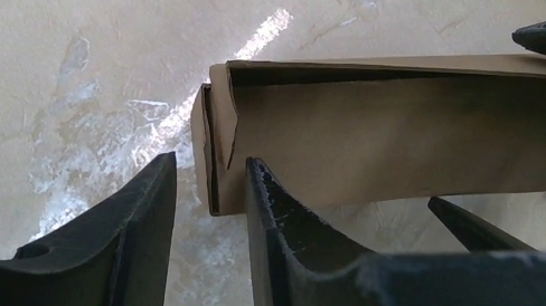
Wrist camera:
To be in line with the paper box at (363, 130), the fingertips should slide six centimetres right.
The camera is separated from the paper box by seventeen centimetres.
